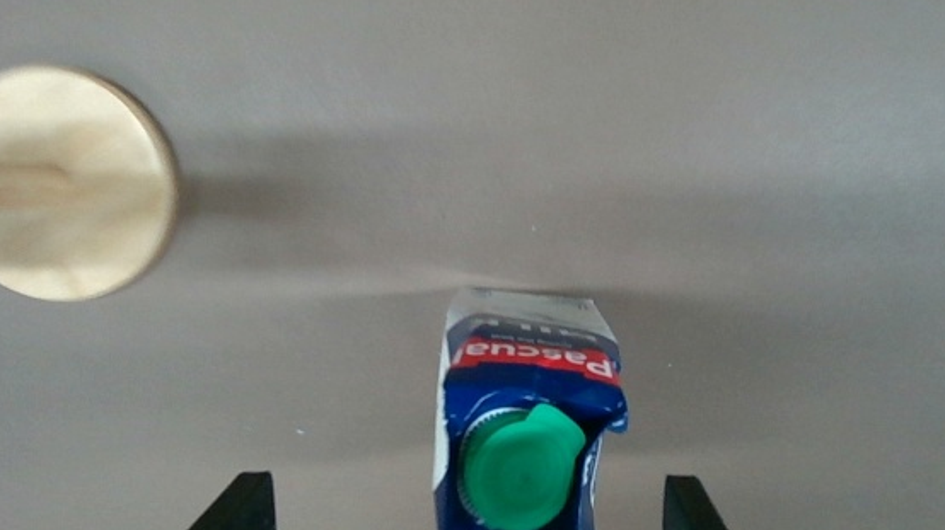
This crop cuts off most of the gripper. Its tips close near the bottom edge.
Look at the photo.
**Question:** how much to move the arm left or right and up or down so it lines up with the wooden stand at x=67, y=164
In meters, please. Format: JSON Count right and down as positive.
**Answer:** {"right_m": -0.225, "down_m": -0.099}

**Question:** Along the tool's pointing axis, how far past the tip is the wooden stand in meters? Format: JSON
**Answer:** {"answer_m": 0.193}

